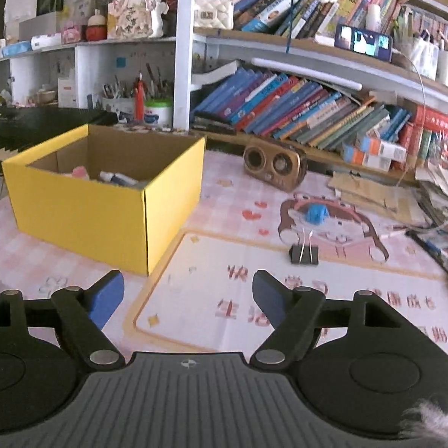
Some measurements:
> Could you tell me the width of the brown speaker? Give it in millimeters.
83 millimeters.
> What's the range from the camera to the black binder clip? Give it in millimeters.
372 millimeters.
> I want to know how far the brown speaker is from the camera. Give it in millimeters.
558 millimeters.
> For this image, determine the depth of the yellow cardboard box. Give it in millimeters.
322 millimeters.
